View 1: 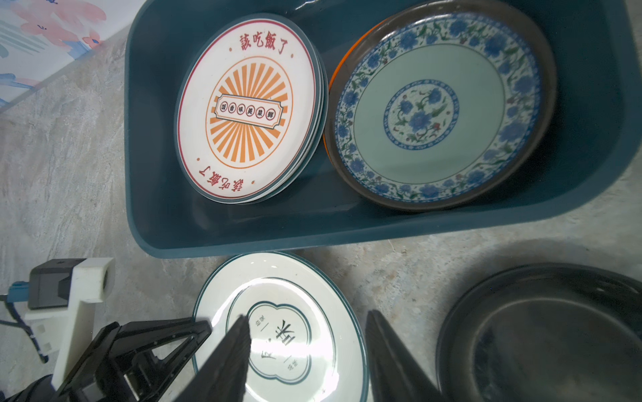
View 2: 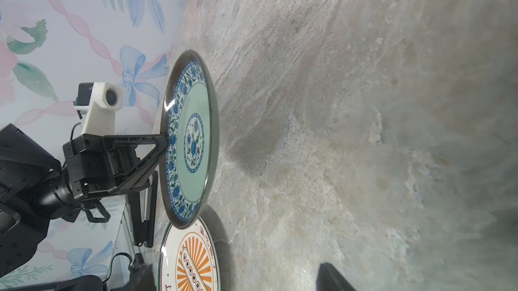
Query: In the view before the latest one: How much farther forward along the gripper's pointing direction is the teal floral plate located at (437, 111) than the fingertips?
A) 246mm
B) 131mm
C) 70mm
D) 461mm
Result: B
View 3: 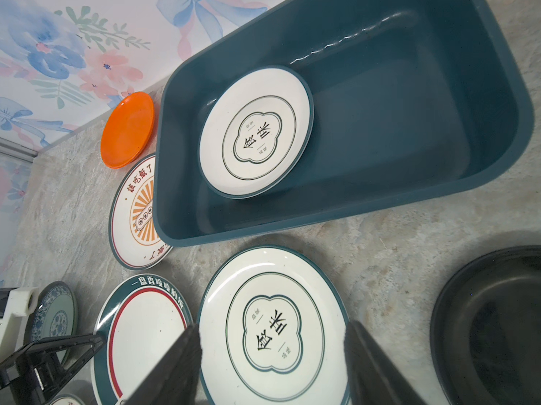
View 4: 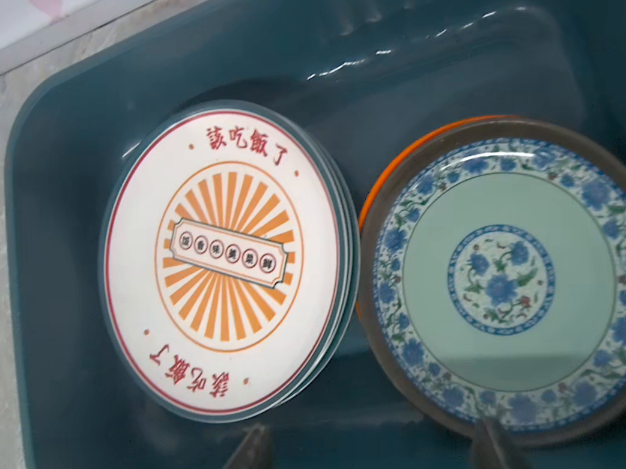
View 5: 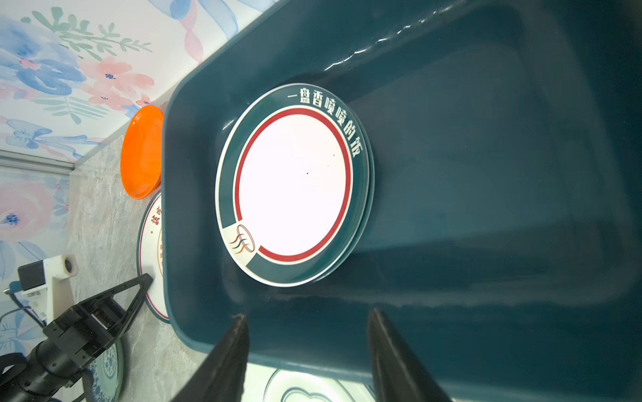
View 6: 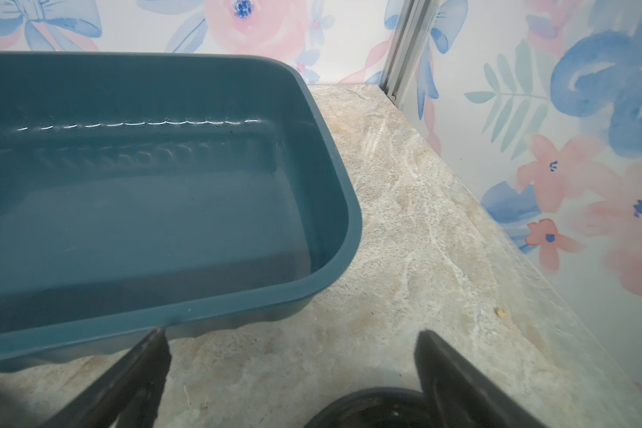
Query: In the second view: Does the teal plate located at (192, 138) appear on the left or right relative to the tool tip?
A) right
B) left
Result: B
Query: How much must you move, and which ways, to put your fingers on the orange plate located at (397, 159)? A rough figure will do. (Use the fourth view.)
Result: right 13mm, up 15mm, forward 158mm
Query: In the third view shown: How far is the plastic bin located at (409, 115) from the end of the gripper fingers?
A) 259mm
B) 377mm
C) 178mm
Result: A
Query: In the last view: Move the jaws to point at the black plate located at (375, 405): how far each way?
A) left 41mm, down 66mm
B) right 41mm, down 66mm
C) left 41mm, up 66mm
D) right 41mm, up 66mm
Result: B
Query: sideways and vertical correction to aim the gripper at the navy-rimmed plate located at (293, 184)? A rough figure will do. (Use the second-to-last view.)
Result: left 15mm, up 3mm
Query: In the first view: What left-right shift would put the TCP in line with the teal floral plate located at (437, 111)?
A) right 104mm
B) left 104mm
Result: A
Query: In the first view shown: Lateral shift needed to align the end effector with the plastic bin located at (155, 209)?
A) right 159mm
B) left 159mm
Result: B
